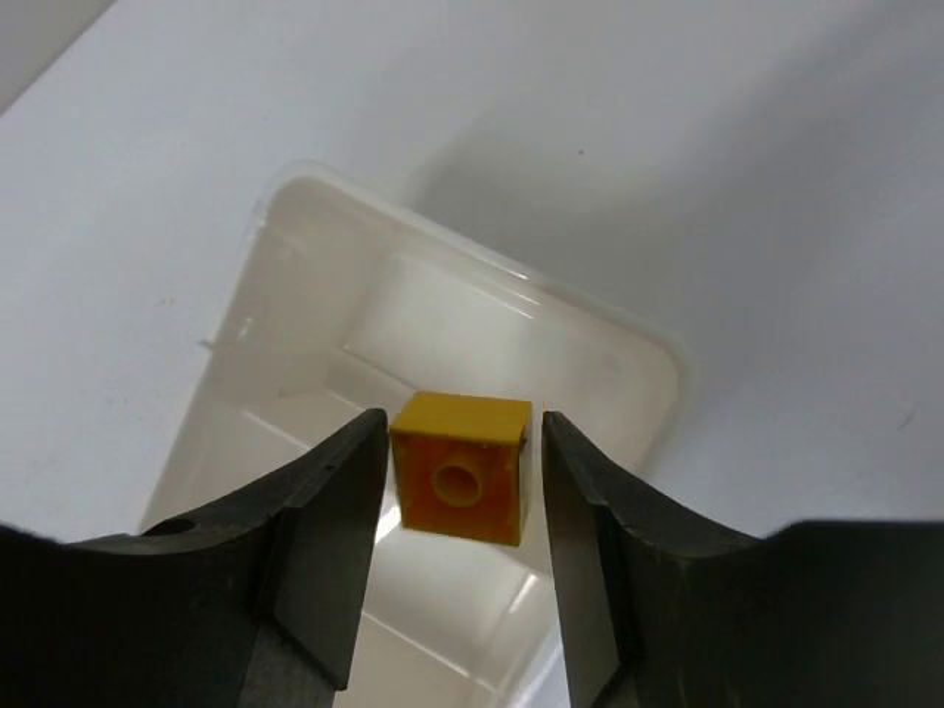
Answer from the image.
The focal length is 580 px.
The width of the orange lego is 0.03m.
